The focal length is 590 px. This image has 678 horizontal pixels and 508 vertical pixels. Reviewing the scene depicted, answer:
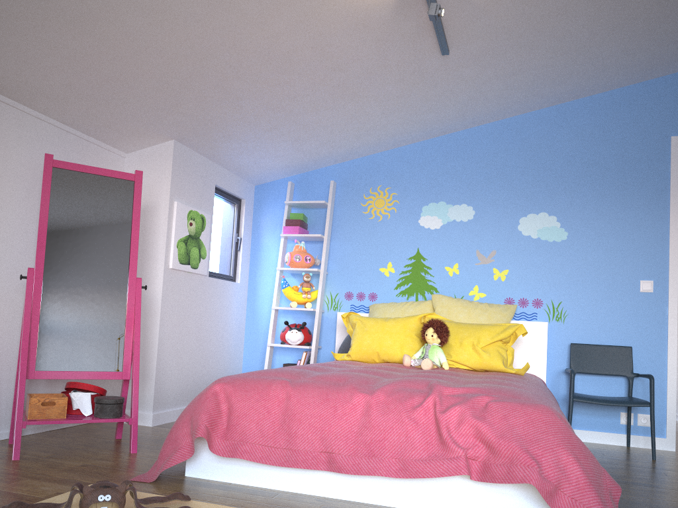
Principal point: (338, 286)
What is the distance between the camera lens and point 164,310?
12.4 ft

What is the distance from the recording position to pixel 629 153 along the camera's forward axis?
4.11m

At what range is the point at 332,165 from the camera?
4767mm

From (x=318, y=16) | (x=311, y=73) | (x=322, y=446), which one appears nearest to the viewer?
(x=322, y=446)

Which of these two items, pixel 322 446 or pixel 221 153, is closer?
pixel 322 446

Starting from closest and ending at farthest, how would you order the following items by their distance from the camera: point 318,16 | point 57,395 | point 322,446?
point 322,446 → point 318,16 → point 57,395

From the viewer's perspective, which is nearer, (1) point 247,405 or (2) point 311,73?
(1) point 247,405

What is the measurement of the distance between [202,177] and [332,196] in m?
1.05

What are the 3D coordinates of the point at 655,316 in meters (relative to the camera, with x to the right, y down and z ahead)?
(2.14, 0.21, 3.97)

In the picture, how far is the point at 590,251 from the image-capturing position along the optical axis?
4.13 meters

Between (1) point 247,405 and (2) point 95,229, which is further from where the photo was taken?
(2) point 95,229

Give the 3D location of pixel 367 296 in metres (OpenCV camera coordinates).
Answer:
(0.23, 0.08, 4.58)

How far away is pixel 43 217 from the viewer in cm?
295

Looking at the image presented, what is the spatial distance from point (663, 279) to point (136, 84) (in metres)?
3.53

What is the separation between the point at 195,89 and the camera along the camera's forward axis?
10.6ft

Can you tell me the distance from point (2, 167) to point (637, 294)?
13.0 ft

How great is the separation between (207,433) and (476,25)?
2416 mm

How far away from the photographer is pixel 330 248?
4.71m

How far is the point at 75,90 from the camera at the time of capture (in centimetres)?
305

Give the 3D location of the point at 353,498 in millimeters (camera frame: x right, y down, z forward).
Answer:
(59, 841, 2321)

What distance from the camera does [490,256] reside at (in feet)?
14.2

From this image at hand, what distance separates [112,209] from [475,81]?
232 centimetres

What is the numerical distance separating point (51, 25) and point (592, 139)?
11.4 ft
